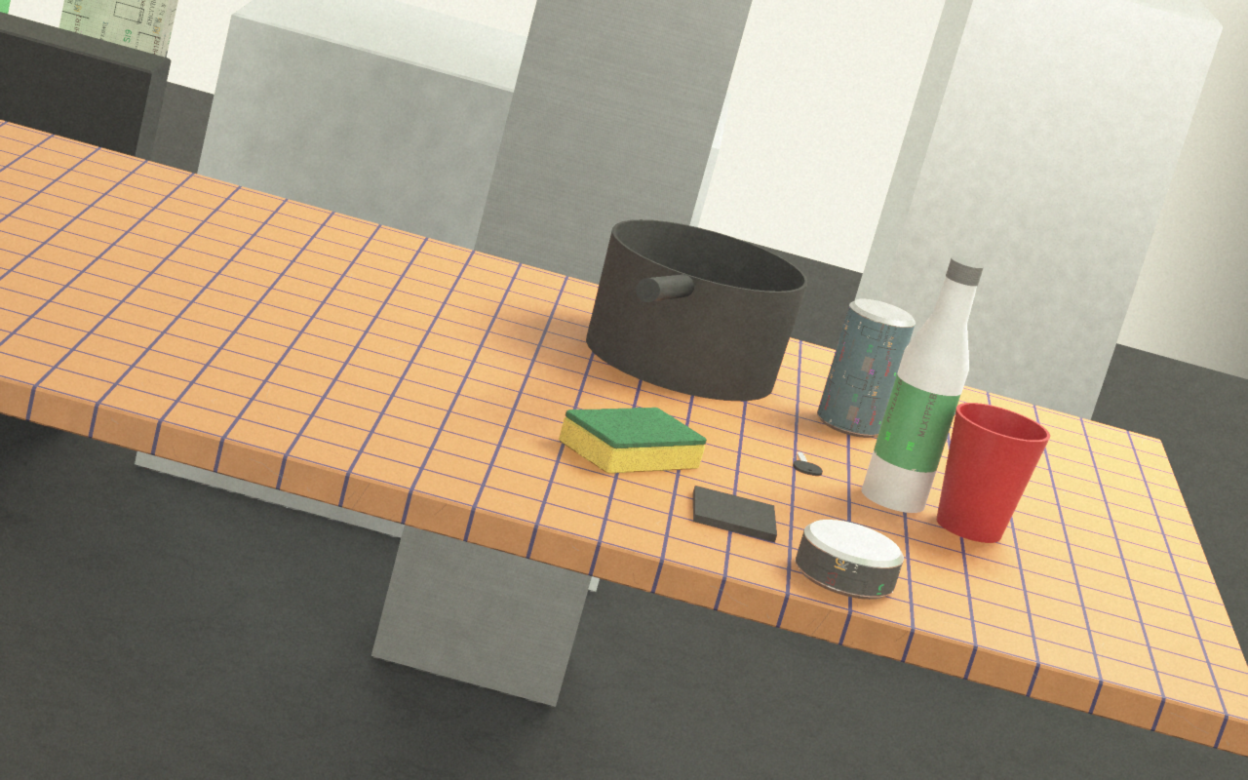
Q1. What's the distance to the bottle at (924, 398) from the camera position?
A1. 2.28 metres.

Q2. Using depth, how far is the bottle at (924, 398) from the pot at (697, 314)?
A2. 0.27 metres.

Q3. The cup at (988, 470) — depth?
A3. 2.26 metres.

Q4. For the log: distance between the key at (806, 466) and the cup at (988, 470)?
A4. 0.18 metres.

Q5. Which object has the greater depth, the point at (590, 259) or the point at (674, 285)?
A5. The point at (590, 259).

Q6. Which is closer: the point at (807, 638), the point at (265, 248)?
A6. The point at (265, 248).

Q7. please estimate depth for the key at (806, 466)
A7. 2.36 metres.

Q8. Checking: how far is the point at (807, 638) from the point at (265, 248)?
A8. 2.01 metres.

